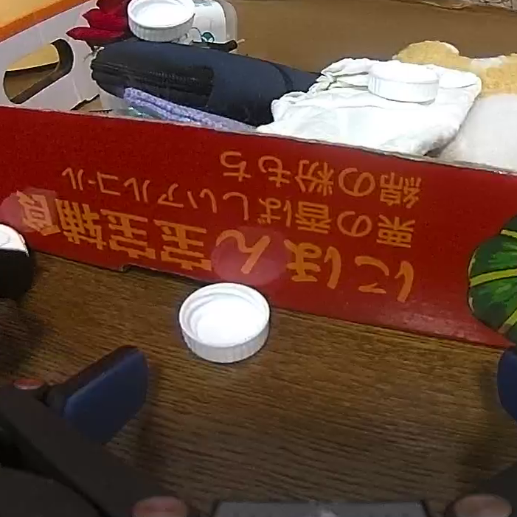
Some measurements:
Operator: What width must the gripper clear to close on the cap at <225, 316> in millimetres?
Robot: roughly 30 millimetres
Operator: how far is the white cloth at <335, 110> from the cap at <225, 316> in real life
Measure in millimetres.
Robot: roughly 91 millimetres
Operator: Is the plush toy at <512, 127> or is the cap at <225, 316> the farther one from the camera?
Robot: the plush toy
